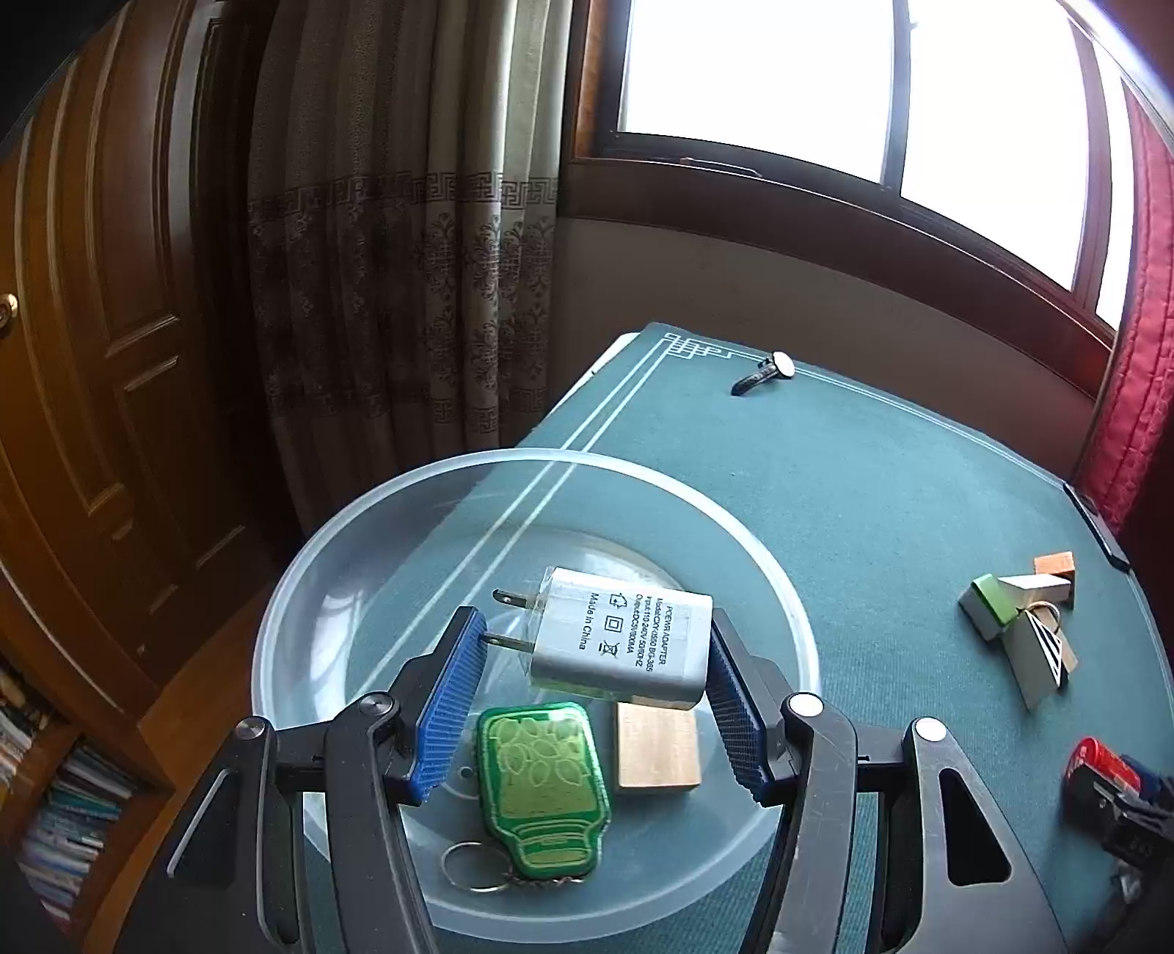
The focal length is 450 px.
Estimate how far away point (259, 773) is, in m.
0.05
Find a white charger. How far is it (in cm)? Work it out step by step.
Position in the image: (601, 637)
Endpoints: (523, 622), (707, 656)
Span in the image = √((707 − 523)² + (656 − 622)²) = 187 px
True span ≈ 4.5 cm
Distance = focal length × true span ÷ span in the image = 450 × 4.5 ÷ 187 = 10.8 cm
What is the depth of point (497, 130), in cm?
48.8
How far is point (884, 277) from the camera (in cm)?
52.5
